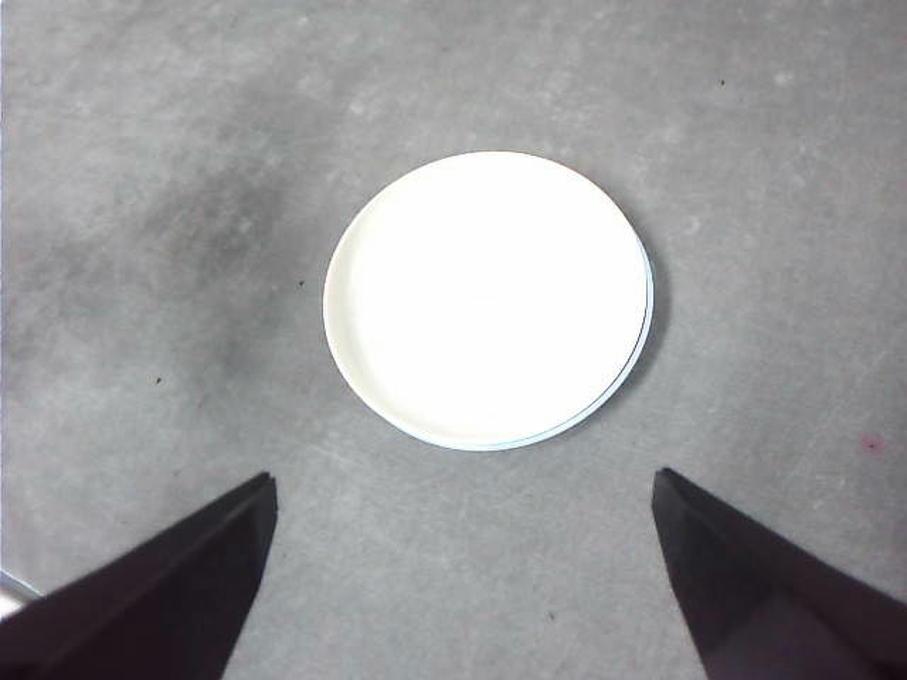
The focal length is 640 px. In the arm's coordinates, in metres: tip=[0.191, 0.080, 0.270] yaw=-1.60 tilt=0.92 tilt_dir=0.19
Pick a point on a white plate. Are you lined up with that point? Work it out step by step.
White plate: at (489, 282)
Going straight down, the gripper lands at: (590, 627)
Offset right in the image ~ -0.047 m
Offset up in the image ~ 0.212 m
Image right, in the arm's axes = (cos(yaw), sin(yaw)) = (cos(-1.60), sin(-1.60)) = (-0.029, -1.000)
Image up, in the arm's axes = (-sin(yaw), cos(yaw)) = (1.000, -0.029)
Move = offset right * image right + offset up * image up = -0.047 * (-0.029, -1.000) + 0.212 * (1.000, -0.029) = (0.213, 0.041) m
Goal = tip + move = (0.191, 0.080) + (0.213, 0.041) = (0.404, 0.121) m
Length of the move = sqrt(0.213**2 + 0.041**2) = 0.217 m
Lined up (within 0.02 m)? 0.217 >= 0.02, so no
